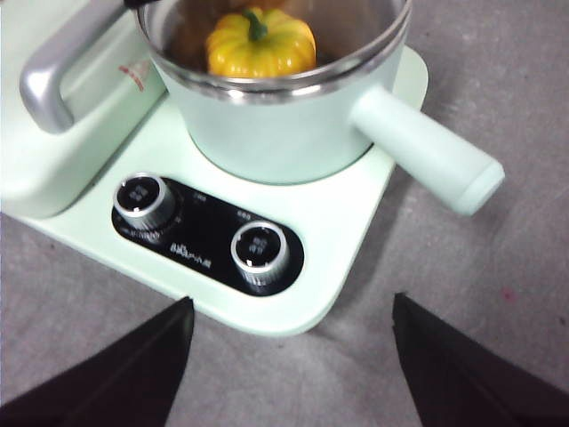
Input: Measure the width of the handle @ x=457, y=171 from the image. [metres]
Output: About 0.029 metres
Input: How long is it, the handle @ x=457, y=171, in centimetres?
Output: About 8.4 centimetres
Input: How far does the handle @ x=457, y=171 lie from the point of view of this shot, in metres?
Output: About 0.194 metres
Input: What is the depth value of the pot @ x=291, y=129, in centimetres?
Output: About 22.3 centimetres
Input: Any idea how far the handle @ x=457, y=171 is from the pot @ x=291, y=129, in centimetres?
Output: About 8.9 centimetres
